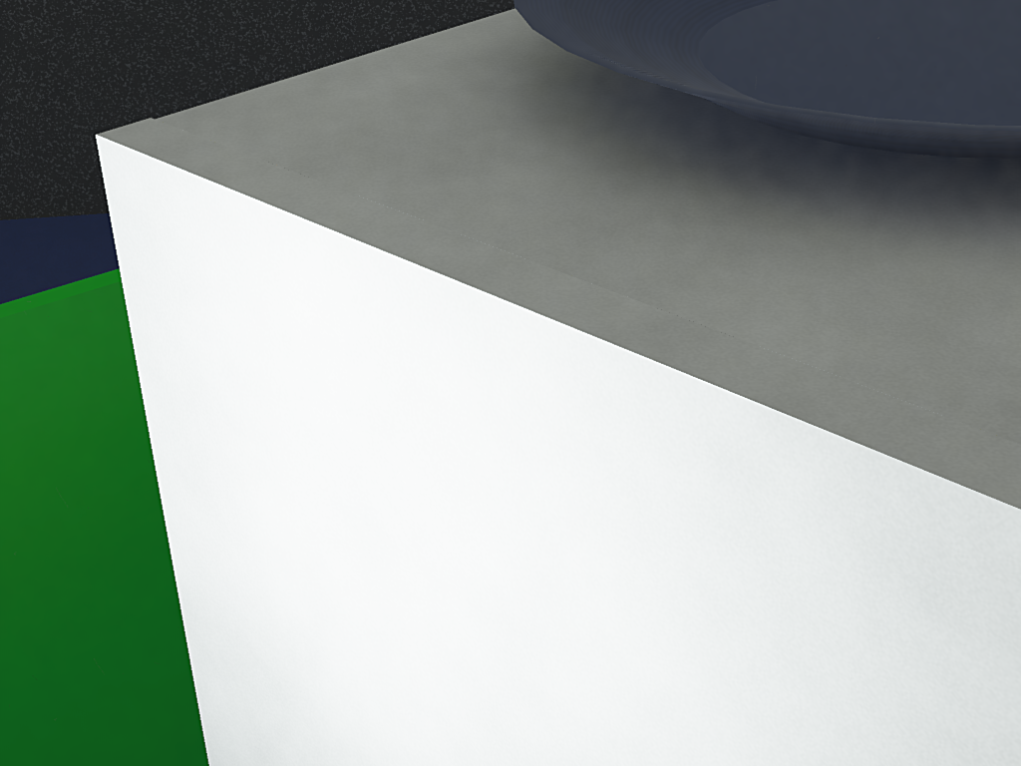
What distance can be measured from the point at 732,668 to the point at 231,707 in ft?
0.71

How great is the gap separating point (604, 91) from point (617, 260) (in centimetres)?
10.7

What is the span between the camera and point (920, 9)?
1.409ft

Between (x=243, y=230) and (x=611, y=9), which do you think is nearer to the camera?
(x=243, y=230)

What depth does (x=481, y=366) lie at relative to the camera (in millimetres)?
292

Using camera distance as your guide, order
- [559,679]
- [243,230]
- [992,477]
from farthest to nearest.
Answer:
[243,230], [559,679], [992,477]

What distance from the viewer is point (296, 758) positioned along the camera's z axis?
42.3 centimetres

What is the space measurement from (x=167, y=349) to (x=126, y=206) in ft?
0.13

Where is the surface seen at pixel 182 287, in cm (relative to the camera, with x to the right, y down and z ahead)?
(-8.2, -2.4, 36.6)

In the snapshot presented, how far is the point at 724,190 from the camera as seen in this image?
32.4cm

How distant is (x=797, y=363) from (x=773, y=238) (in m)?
0.05

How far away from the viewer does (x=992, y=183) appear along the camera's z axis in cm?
32.3

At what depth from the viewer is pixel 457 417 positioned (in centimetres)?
30.4

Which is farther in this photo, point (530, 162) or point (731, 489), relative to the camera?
point (530, 162)

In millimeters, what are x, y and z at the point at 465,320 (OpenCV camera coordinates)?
(-9, -12, 290)

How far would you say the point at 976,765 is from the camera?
0.24 m

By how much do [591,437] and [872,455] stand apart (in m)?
0.06

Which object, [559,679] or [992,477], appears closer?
[992,477]

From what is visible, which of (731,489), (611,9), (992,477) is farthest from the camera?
(611,9)

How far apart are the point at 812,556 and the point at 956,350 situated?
4.5 cm

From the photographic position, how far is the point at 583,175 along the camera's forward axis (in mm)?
335

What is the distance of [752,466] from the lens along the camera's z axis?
24.9cm

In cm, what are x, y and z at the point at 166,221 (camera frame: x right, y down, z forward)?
(-8.4, -3.9, 36.0)
